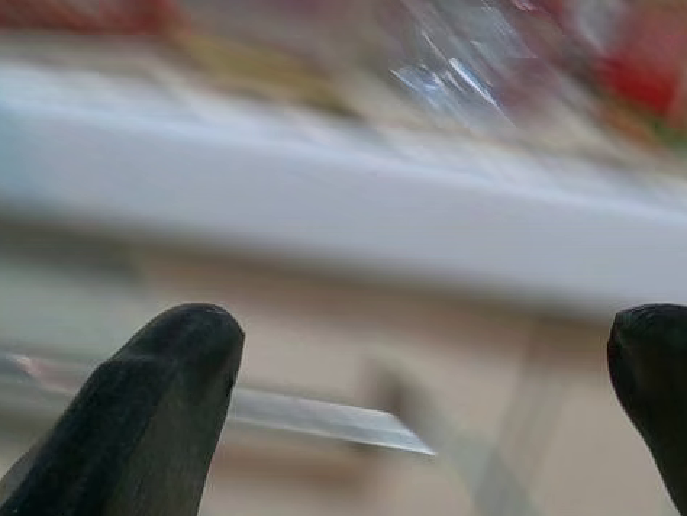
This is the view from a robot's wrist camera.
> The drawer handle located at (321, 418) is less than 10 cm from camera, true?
no
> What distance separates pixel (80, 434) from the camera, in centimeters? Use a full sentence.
Relative to the camera, pixel (80, 434) sits at a depth of 6.2 cm.
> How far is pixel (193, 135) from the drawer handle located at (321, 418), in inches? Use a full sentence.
The distance of pixel (193, 135) from the drawer handle located at (321, 418) is about 4.4 in.
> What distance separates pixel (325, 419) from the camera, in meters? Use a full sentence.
Pixel (325, 419) lies at roughly 0.222 m from the camera.
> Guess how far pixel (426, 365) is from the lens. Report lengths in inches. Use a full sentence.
Seen from the camera, pixel (426, 365) lies at a depth of 8.1 in.
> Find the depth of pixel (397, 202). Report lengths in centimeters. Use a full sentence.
From where the picture was taken, pixel (397, 202) is about 17.9 cm away.
